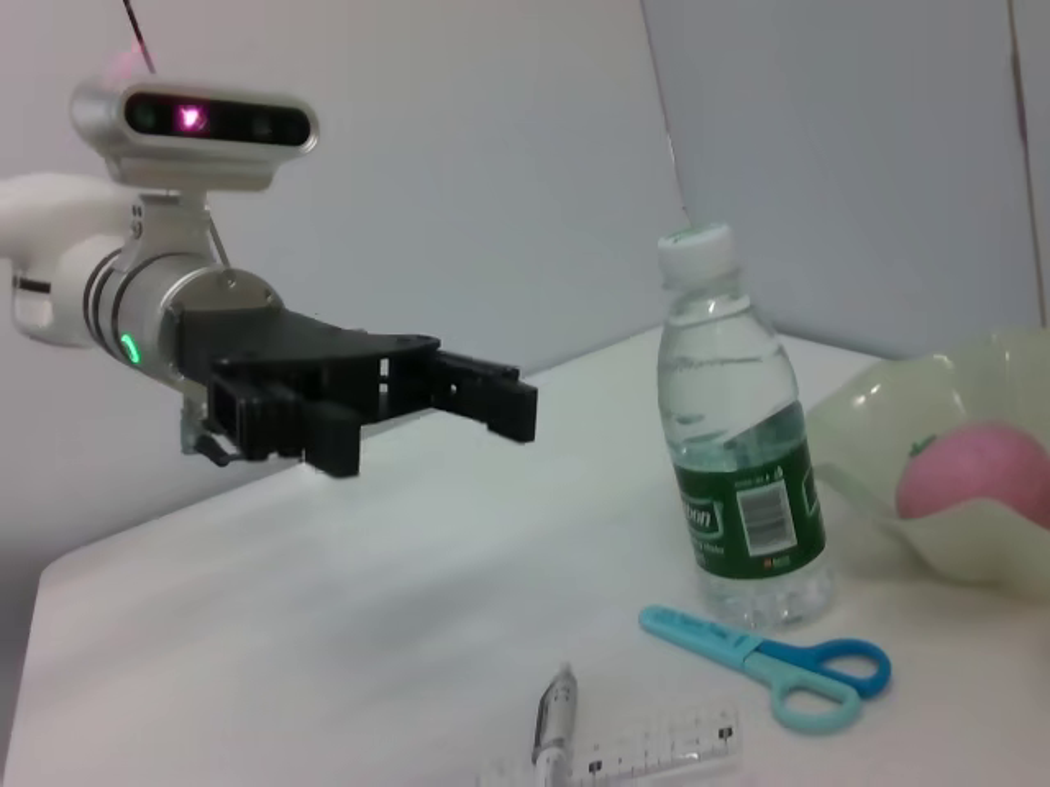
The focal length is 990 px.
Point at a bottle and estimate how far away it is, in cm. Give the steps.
Location: (737, 459)
Edges: (693, 233), (775, 623)
Span in the image = sqrt((775 - 693)^2 + (623 - 233)^2) = 399 px
Physical span: about 17.5 cm
Depth = focal length * physical span / span in the image = 990 * 17.5 / 399 = 43.4 cm
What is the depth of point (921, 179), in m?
0.61
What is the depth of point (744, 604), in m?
0.43
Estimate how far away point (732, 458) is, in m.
0.41
